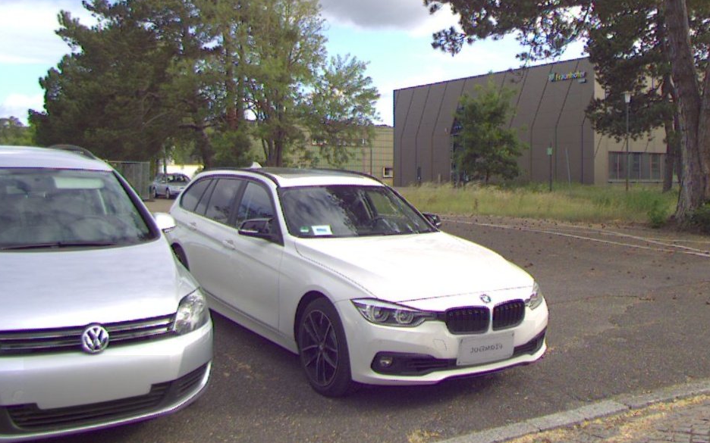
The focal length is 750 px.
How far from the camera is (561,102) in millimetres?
57701

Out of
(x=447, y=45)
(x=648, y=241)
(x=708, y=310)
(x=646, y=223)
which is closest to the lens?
(x=708, y=310)

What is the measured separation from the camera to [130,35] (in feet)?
155

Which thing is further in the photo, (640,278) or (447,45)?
(447,45)

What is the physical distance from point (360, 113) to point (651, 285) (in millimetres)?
37187

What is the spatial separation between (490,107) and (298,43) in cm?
1291

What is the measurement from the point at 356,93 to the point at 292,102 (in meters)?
4.32

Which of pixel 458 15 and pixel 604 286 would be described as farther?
pixel 458 15

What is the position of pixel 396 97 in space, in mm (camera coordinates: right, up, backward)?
(4330, 12570, -77508)

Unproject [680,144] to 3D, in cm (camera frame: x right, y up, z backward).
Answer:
(774, 177, -1753)

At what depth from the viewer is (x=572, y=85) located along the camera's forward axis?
186 ft

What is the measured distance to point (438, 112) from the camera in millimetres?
71347

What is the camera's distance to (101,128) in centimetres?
4322

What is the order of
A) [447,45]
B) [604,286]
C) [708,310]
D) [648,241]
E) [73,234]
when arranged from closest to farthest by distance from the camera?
[73,234] < [708,310] < [604,286] < [648,241] < [447,45]

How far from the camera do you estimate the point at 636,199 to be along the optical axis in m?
20.1

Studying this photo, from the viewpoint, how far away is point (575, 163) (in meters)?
56.8

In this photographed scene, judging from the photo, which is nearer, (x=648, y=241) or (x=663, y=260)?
(x=663, y=260)

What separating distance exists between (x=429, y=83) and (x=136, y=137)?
34073 millimetres

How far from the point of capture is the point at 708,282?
9.48 m

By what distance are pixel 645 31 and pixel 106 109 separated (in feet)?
111

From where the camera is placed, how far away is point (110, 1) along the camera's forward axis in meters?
48.4

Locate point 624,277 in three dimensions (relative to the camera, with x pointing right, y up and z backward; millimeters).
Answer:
(3505, -691, -9730)

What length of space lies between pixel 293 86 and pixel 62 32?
15769 millimetres
